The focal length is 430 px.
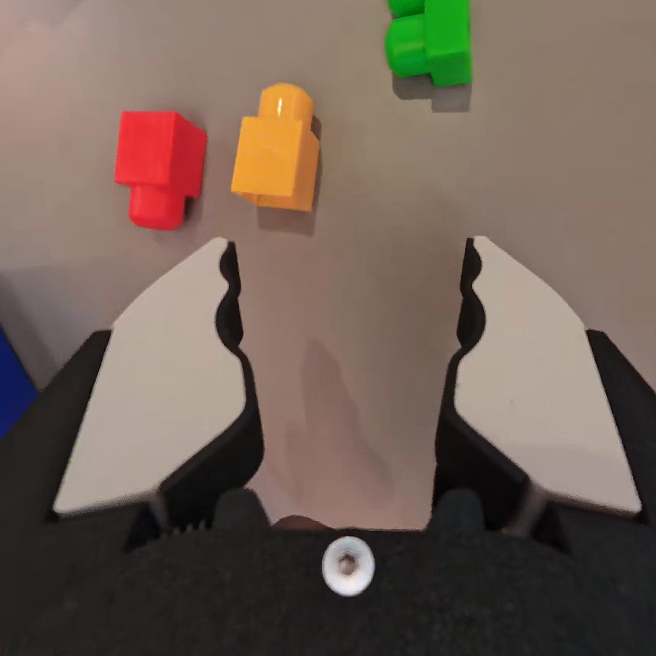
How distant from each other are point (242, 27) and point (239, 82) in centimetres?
3.3

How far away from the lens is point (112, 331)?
0.092 m

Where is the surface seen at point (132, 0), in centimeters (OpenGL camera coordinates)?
(-11.9, 20.2, -24.2)

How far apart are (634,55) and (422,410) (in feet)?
0.656

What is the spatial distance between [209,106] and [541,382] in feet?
0.771

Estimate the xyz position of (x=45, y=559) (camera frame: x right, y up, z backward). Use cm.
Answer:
(-3.5, -2.8, -6.0)

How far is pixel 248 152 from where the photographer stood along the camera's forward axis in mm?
196

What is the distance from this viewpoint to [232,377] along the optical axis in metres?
0.081

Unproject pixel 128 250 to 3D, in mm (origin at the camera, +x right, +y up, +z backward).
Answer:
(-115, 48, -252)

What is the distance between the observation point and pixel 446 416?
0.074 meters

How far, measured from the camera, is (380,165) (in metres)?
0.212

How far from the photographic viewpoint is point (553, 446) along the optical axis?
2.65 inches

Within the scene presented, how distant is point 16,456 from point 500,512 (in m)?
0.076

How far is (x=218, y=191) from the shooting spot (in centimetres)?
23.6

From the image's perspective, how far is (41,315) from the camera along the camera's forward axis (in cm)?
26.9

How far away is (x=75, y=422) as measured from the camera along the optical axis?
7.6 centimetres
